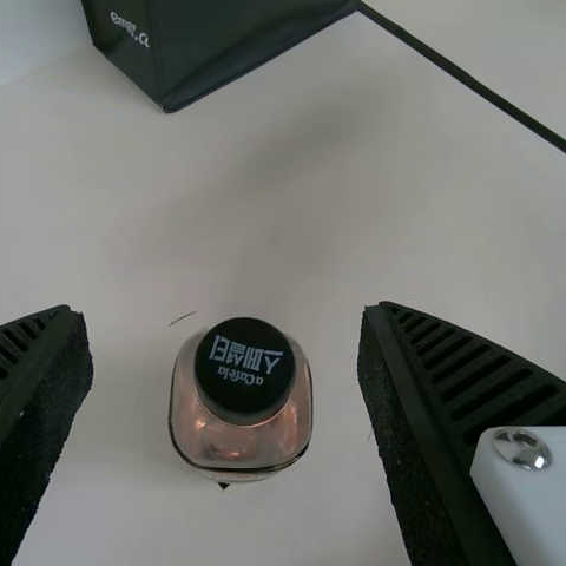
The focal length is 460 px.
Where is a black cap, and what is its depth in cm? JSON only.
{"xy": [244, 356], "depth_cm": 17.3}
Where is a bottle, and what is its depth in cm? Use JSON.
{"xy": [241, 403], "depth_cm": 16.6}
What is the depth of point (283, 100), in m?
0.470
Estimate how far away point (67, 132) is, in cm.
43.5
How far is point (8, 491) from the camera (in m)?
0.077
